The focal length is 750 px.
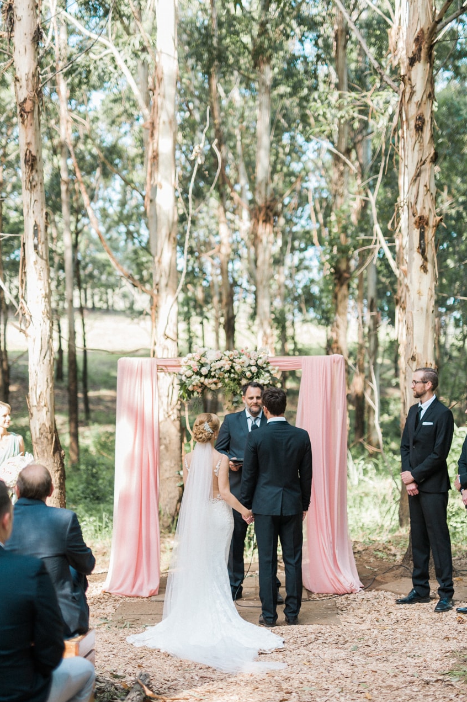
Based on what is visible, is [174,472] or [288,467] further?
[174,472]

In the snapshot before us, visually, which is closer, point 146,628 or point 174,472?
point 146,628

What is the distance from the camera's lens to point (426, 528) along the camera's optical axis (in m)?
6.61

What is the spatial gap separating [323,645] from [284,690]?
40.8 inches

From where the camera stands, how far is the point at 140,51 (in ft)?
43.5

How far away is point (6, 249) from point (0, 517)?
2168 cm

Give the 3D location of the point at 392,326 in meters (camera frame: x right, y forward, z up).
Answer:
(5.21, 24.57, 0.79)

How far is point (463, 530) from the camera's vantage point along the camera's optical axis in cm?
939

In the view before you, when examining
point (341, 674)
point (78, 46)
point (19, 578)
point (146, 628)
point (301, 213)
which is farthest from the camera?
point (301, 213)

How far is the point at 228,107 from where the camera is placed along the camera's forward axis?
71.7 feet

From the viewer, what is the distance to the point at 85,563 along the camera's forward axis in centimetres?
371

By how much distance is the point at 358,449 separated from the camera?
1848 cm

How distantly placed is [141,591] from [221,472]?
79.2 inches

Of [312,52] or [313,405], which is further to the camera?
[312,52]

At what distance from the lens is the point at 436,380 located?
21.0 feet

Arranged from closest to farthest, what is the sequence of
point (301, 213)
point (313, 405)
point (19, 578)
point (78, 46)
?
point (19, 578), point (313, 405), point (78, 46), point (301, 213)

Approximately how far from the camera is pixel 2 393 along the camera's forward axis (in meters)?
18.5

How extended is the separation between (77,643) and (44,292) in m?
4.84

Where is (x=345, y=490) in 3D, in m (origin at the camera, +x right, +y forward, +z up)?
(1.14, 7.70, -1.42)

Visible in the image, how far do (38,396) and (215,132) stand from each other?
11584 mm

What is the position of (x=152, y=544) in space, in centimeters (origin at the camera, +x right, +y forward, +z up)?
(-81, 756, -194)

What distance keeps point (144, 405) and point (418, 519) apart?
116 inches

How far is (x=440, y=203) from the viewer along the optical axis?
1927cm
